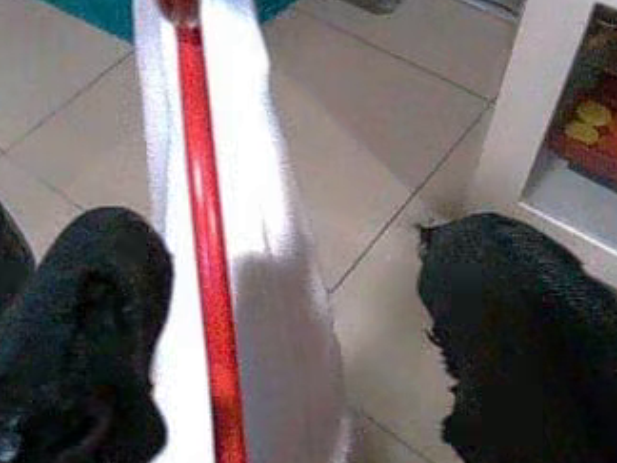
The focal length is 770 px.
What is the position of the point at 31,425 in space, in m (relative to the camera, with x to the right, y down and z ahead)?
(-0.023, 0.016, 0.063)

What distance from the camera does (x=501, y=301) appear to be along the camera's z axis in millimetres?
83

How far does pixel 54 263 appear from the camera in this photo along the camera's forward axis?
0.08 meters

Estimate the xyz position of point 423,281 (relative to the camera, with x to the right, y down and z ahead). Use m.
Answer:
(0.015, 0.006, 0.106)

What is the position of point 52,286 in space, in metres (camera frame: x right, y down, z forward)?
(-0.026, 0.006, 0.077)

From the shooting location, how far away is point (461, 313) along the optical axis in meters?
0.09

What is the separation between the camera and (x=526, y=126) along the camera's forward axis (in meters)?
0.89

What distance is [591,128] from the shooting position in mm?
989

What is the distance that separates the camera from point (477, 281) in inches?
3.50

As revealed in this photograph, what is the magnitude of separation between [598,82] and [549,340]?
0.97 meters

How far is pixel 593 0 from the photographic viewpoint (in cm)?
72.1

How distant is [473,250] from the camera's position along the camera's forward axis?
92 millimetres

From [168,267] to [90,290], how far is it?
0.072ft

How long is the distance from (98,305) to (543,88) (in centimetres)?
82.2

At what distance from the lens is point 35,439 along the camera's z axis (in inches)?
2.48
